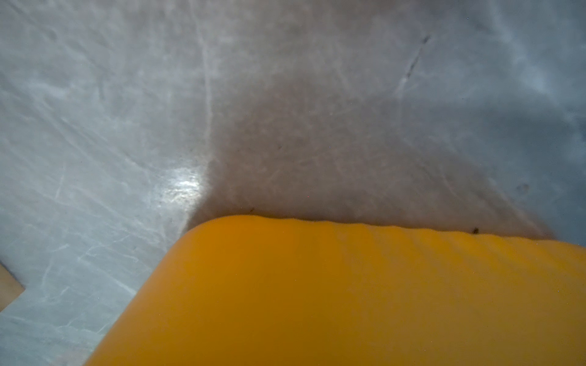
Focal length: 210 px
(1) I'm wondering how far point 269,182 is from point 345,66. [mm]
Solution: 51 millimeters
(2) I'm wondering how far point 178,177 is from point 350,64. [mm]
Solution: 79 millimeters
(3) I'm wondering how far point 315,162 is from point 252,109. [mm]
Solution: 32 millimeters
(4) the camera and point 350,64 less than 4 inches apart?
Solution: yes
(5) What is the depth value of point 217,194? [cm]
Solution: 9.2 centimeters
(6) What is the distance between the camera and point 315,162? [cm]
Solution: 8.6 centimeters
